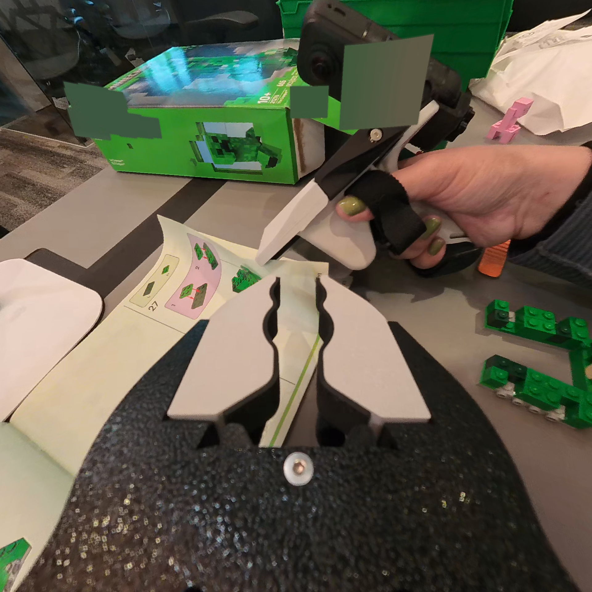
> Say the depth of the green build seen at (545, 388). Tell me briefly.
About 0.135m from the camera.
> How far is the grey table seen at (416, 307) from where the picture was taken? Tell me briefly.
I'd say 0.187m.
> Camera-wise, the green box seen at (205, 105) or the booklet seen at (96, 368), which is closer? Tell me briefly.
It's the booklet.
> How far do you reckon the grey table seen at (416, 307) is from the booklet seen at (96, 368)? Tell me briefly.
Roughly 0.242m in a straight line.
> So how far is the lifted page seen at (205, 272) from the green box seen at (205, 105)? Tell me briefly.
About 0.163m apart.
